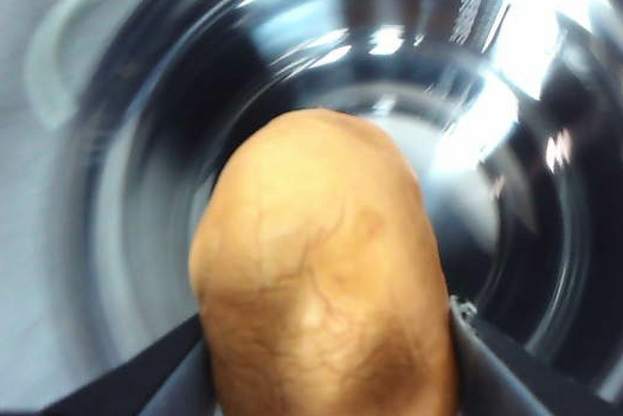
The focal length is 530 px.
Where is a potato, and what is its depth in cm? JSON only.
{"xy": [319, 286], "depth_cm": 9.4}
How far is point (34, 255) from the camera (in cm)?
33.0
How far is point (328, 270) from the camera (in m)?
0.095
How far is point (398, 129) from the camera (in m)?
0.297
